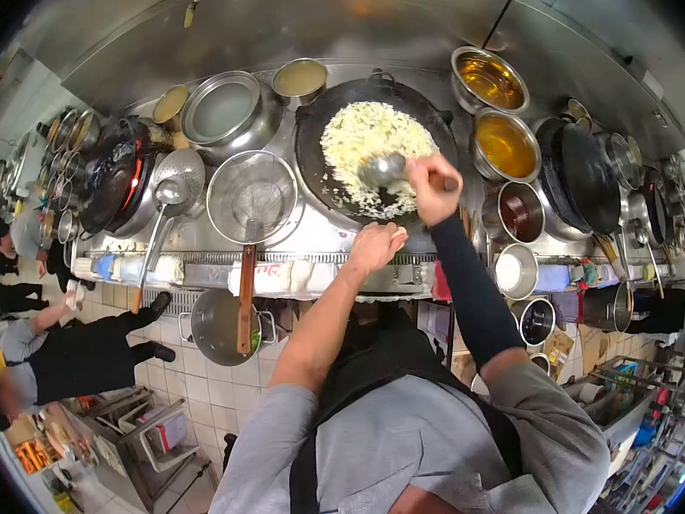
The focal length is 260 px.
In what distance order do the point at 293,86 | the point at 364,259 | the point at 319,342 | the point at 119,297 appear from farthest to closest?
the point at 119,297 > the point at 293,86 > the point at 364,259 > the point at 319,342

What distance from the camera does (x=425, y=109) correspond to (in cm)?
66.3

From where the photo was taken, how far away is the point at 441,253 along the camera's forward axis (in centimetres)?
42.7

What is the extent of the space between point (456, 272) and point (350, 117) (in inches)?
22.40

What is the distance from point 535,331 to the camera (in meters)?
0.669

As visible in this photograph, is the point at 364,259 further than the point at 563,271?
No

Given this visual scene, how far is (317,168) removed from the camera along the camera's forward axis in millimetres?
713

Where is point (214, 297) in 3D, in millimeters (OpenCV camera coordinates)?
(-557, 176, 1046)

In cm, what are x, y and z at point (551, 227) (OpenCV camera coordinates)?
(82.8, -11.9, 80.1)

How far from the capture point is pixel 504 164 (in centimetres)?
73.9

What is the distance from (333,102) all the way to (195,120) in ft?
1.696

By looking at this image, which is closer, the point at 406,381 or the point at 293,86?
the point at 406,381

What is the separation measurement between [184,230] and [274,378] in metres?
0.751

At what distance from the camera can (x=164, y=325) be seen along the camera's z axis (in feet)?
4.950

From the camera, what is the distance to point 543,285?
732 mm

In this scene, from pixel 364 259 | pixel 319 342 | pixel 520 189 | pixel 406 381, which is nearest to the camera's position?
pixel 406 381

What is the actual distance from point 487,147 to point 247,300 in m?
0.882

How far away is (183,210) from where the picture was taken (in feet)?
2.691

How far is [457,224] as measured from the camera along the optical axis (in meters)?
0.402

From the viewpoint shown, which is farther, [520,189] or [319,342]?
[520,189]

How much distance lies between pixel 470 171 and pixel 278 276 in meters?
0.745

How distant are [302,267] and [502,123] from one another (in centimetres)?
78.3

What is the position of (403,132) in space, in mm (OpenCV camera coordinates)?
(185, -382, 728)
